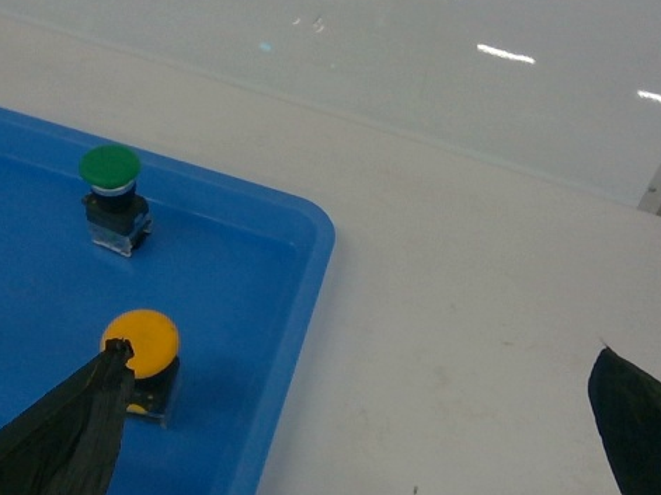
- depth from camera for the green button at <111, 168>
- 0.352 m
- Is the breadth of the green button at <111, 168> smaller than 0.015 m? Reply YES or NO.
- NO
